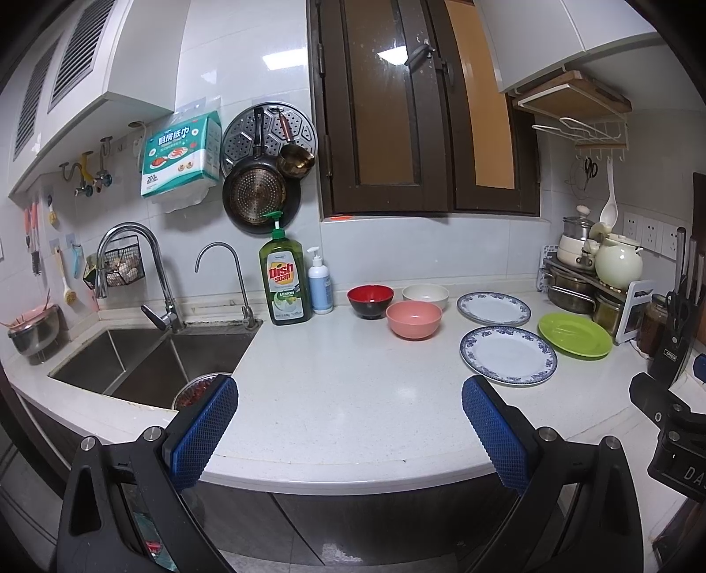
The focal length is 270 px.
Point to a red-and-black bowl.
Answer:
(369, 300)

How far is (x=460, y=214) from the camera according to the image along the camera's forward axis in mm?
728

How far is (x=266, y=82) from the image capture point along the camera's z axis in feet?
1.830

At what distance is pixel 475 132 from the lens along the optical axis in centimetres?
67.4

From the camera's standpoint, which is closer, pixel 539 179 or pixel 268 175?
pixel 268 175

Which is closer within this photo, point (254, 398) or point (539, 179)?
point (254, 398)

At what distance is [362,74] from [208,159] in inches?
19.97

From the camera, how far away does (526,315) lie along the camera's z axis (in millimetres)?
610

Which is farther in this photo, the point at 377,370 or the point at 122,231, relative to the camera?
the point at 122,231

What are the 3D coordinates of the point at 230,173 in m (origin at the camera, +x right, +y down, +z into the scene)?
(-0.328, -0.346, 0.634)

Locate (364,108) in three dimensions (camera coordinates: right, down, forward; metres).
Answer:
(0.044, -0.561, 0.649)

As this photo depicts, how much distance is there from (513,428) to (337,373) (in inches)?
17.48

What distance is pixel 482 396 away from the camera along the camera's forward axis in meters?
0.092

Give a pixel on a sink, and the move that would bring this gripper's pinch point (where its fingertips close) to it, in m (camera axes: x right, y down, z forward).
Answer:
(146, 357), offset (-0.572, 0.128, 0.463)

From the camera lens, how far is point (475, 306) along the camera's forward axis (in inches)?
27.83

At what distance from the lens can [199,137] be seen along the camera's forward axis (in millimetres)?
525

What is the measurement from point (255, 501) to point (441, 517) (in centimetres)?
31.8

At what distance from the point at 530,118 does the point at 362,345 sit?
3.098ft

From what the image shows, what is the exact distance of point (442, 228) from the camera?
724 mm

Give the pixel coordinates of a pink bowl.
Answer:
(414, 319)

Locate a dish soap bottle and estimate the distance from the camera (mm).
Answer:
(286, 282), 657 mm

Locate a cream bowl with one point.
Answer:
(425, 295)

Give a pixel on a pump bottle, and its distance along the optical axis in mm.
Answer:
[319,287], 713 mm
